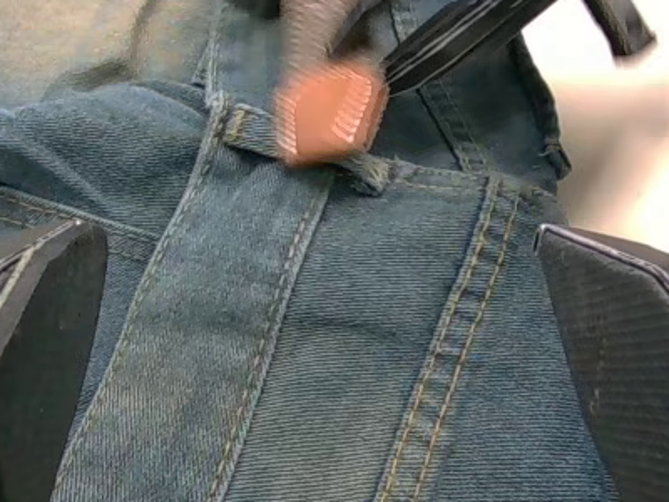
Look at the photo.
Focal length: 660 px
**Question:** Could you tell me how far apart the surface at 101,96 and the surface at 57,345 really are in mm?
**Answer:** 208

**Question:** Could you tell me how far apart the surface at 245,317 and the surface at 111,27 really are in mm?
**Answer:** 174

**Question:** Could you tell me how far apart the surface at 308,288 and the surface at 631,210 really are in mm?
**Answer:** 153

